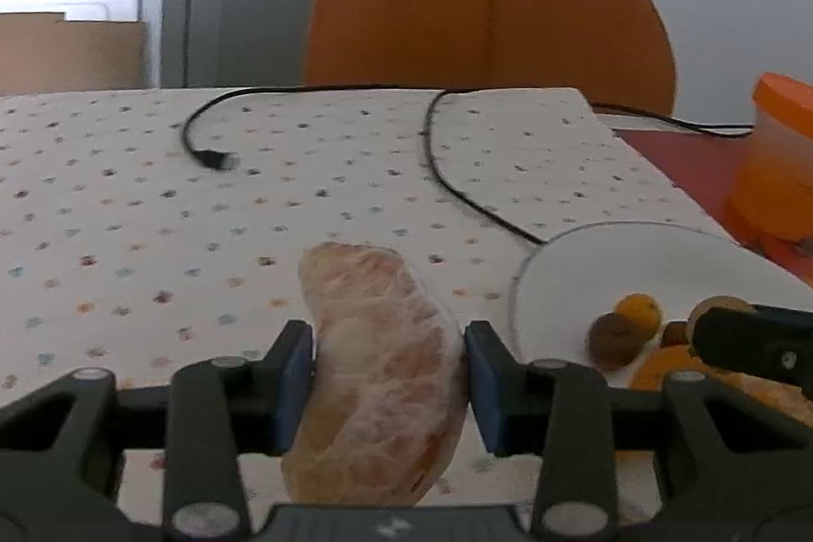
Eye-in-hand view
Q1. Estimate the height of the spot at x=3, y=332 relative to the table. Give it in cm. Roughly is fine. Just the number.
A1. 0

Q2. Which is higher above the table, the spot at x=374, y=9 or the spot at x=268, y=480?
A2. spot at x=374, y=9

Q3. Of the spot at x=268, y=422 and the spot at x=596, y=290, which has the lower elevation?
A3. spot at x=596, y=290

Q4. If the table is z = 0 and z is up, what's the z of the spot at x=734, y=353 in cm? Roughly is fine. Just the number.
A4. 9

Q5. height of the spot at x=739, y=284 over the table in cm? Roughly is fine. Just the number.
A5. 3

